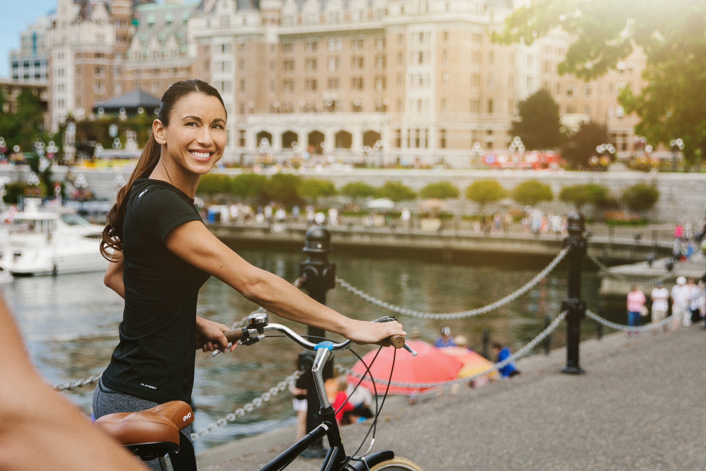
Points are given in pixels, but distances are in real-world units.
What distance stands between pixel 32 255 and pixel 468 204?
2632 cm

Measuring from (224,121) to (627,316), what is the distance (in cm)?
2888

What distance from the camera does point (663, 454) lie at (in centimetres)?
587

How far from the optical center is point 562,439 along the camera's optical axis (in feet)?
20.4

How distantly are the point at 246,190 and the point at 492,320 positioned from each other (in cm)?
3478

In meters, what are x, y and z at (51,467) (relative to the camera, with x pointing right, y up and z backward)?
(-0.28, -0.21, -0.83)

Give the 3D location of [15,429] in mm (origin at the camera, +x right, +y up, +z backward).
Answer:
(-303, -174, -807)

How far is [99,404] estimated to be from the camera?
2.74 m

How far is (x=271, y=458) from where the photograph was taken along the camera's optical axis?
5.67 meters

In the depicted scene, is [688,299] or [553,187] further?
[553,187]

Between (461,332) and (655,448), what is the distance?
73.5ft

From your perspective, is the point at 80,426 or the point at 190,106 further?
the point at 190,106

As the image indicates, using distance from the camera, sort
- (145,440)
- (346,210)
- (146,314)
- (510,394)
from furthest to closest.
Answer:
1. (346,210)
2. (510,394)
3. (146,314)
4. (145,440)

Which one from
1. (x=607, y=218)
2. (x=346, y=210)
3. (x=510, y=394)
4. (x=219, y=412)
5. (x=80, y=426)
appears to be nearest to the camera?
(x=80, y=426)

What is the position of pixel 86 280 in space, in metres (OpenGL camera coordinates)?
(-12.23, -2.06, -41.41)

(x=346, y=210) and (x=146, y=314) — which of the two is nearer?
(x=146, y=314)

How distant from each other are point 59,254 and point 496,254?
21056 mm

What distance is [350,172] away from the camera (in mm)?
61209

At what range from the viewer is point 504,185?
55.0 m

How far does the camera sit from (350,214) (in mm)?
57169

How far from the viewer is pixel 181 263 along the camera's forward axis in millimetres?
2562

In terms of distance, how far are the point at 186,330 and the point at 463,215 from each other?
5324cm

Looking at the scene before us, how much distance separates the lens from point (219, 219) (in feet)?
195
